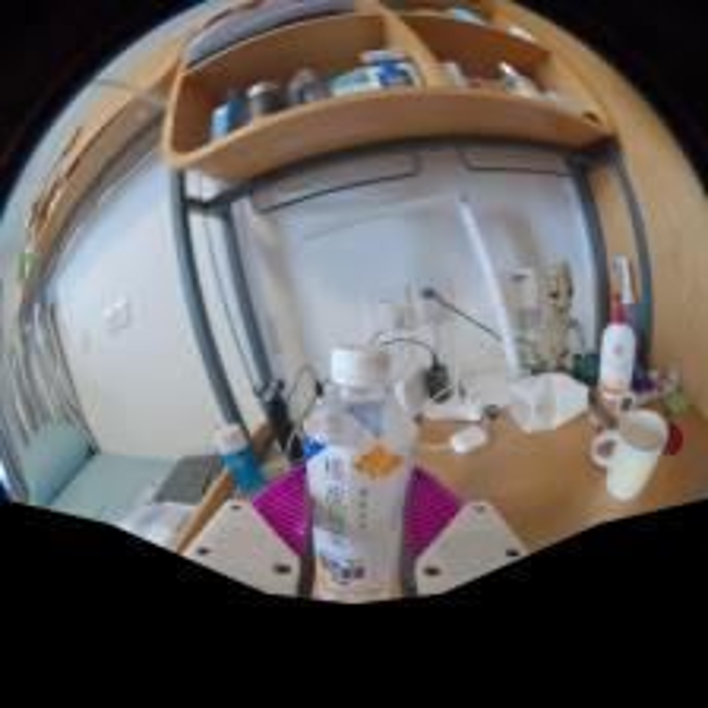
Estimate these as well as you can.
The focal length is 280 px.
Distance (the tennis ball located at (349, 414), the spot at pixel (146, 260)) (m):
Can't see any tennis ball
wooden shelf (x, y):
(380, 121)
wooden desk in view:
Yes
